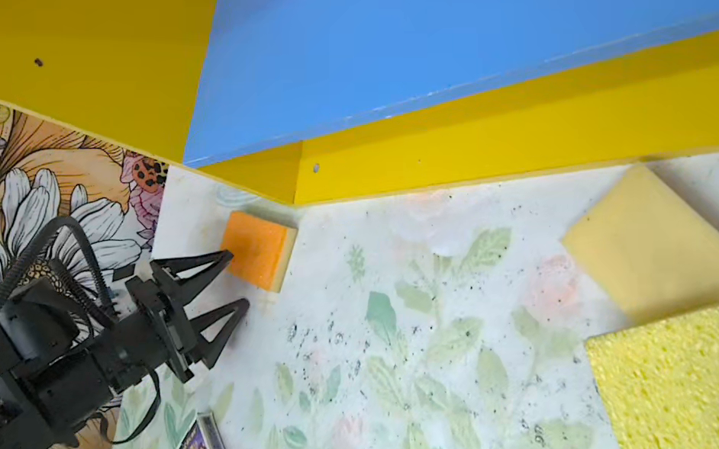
**Question:** How far is the spot at pixel <46, 218> from me, looking through this camera? Answer in centimeters. A rough figure will do.
**Answer:** It's about 77 centimetres away.

**Question:** Depth to the spot at pixel <147, 174>, please. Answer in centimeters. A rough figure will do.
**Answer:** Close to 88 centimetres.

**Question:** Give the depth of the spot at pixel <627, 3> relative to the camera. Answer in centimeters. A rough figure will do.
**Answer:** Roughly 22 centimetres.

**Question:** How far does the camera sit from the spot at pixel <599, 263>? Answer in centimeters. A rough figure will do.
**Answer:** Around 32 centimetres.

**Question:** What distance separates the spot at pixel <292, 105> from the camera? Answer in centimeters. A rough figure will do.
**Answer:** About 38 centimetres from the camera.

**Question:** whats closer to the camera the spot at pixel <713, 436> or the spot at pixel <200, 15>
**Answer:** The spot at pixel <713, 436> is in front.

**Question:** Distance between the spot at pixel <46, 218> and the spot at pixel <599, 263> please
Answer in centimeters. A rough figure will do.
**Answer:** approx 75 centimetres

**Question:** Checking: how far is the spot at pixel <147, 174> from the spot at pixel <713, 436>? Answer in centimeters. A rough figure will do.
**Answer:** About 84 centimetres.

